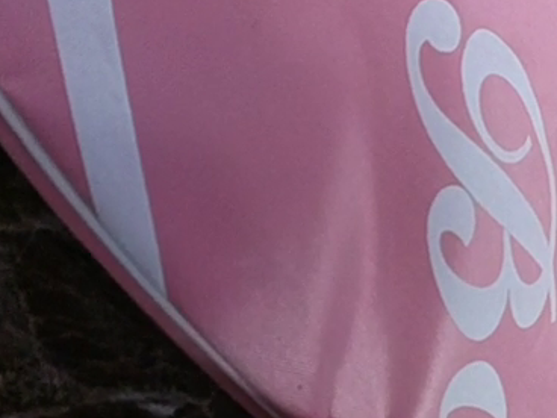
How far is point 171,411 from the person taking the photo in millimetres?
83

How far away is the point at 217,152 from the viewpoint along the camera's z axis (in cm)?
7.9

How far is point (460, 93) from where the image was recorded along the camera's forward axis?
104mm

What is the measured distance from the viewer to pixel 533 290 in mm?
123

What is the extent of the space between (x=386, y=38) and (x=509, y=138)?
0.04m

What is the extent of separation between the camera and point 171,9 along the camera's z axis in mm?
74

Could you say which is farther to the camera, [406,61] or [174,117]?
[406,61]

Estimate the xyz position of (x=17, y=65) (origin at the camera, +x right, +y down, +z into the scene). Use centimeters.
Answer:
(-3.7, -1.9, 6.5)

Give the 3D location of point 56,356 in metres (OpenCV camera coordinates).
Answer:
(-0.034, 0.023, 0.073)

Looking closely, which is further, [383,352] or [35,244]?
[383,352]

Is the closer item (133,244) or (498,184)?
(133,244)

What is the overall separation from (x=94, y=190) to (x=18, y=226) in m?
0.01

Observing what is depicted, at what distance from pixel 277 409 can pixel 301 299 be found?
0.069 ft

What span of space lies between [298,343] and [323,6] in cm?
5.8

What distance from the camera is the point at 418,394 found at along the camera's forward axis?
0.10 meters

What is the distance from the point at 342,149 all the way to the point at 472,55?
44 mm

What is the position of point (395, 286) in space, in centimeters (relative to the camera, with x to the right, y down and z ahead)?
(2.2, 1.5, 9.5)

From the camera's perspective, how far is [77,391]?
75mm

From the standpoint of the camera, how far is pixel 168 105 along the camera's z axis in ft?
0.24

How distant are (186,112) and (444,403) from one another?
81mm

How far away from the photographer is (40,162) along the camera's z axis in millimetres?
69
